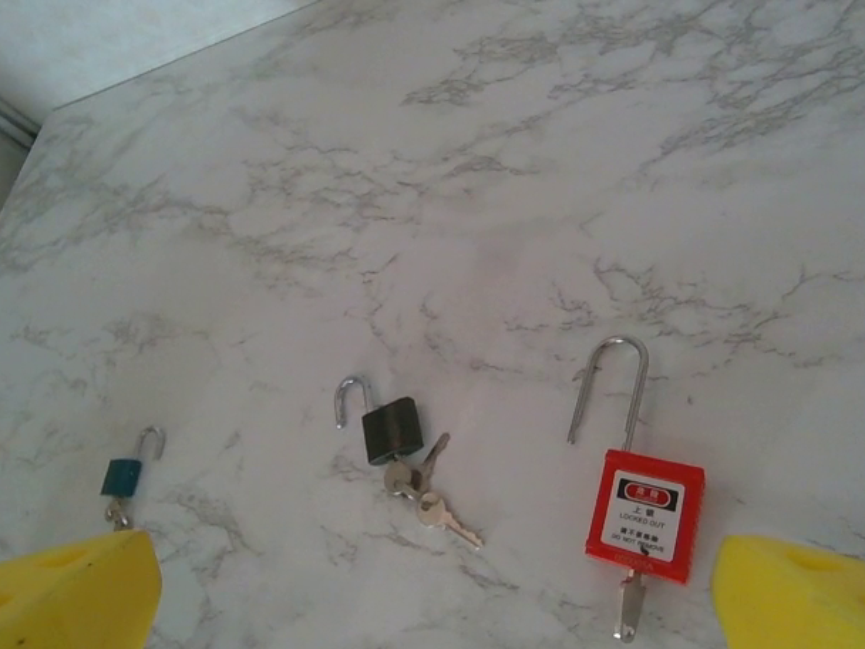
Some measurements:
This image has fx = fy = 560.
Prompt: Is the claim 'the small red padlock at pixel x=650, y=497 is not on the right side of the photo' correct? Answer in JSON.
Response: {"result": "no"}

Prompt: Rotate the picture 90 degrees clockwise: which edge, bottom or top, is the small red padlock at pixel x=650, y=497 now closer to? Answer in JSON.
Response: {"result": "bottom"}

